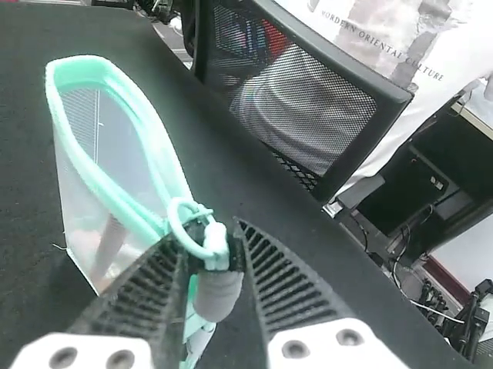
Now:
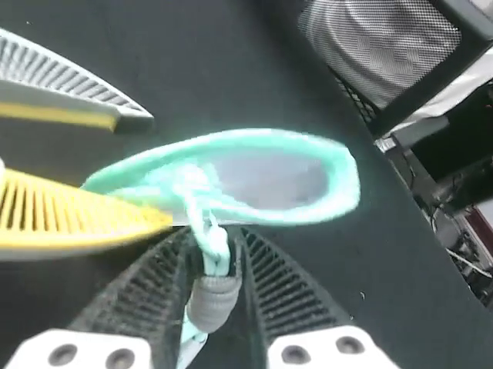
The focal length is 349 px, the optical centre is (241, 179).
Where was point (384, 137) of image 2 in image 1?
[330, 202]
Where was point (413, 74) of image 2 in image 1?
[342, 141]
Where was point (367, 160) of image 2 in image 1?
[319, 226]
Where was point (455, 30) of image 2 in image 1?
[369, 98]
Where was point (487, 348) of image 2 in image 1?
out of view
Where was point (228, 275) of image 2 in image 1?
moved
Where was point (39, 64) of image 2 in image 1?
out of view
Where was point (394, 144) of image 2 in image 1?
[340, 207]
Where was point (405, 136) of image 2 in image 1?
[349, 198]
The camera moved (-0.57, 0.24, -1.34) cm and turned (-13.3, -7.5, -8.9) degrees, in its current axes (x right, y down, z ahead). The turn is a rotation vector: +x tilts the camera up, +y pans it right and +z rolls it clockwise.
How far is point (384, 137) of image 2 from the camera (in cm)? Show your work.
Match in image 1: (330, 202)
Lens distortion: small
Without the rotation = (330, 202) rotated by (13.3, 7.5, 8.9) degrees = (383, 138)
Shift in x = 383 - 384 = -1 px, too small to triangulate
Depth: about 64.1 cm
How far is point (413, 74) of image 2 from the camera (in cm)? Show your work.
Match in image 1: (342, 141)
Lens distortion: small
Without the rotation = (342, 141) rotated by (13.3, 7.5, 8.9) degrees = (412, 73)
Shift in x = 412 - 413 = -1 px, too small to triangulate
Depth: about 56.1 cm
